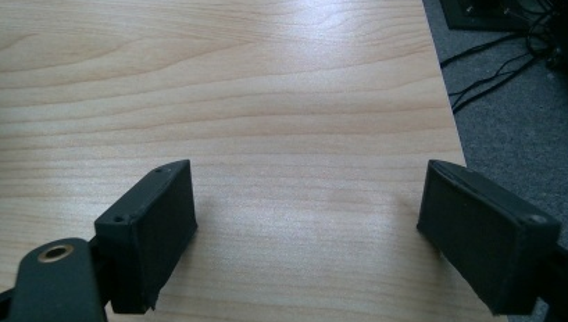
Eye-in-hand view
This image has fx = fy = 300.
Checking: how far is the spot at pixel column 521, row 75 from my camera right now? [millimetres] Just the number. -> 1087
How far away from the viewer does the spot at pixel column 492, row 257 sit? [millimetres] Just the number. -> 63
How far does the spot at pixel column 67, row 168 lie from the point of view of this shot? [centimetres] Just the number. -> 11
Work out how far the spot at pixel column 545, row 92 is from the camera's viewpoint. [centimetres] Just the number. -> 105
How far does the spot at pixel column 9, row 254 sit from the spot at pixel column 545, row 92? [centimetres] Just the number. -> 141
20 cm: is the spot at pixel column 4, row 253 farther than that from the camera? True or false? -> false
